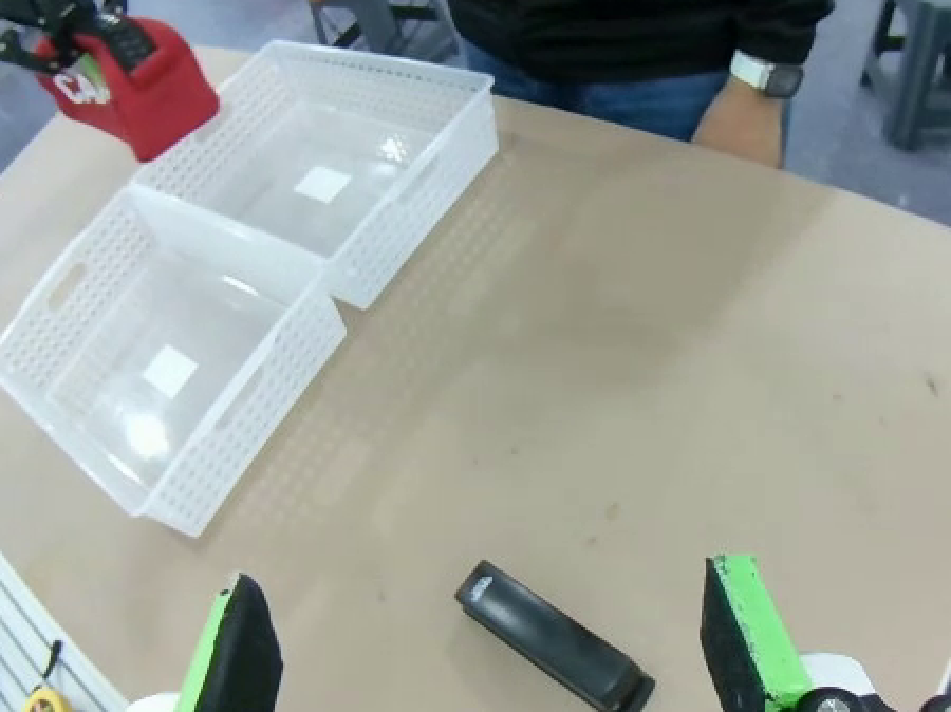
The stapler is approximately 3.2 centimeters in width.
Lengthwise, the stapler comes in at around 11.9 centimeters.
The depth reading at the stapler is 38.9 centimeters.
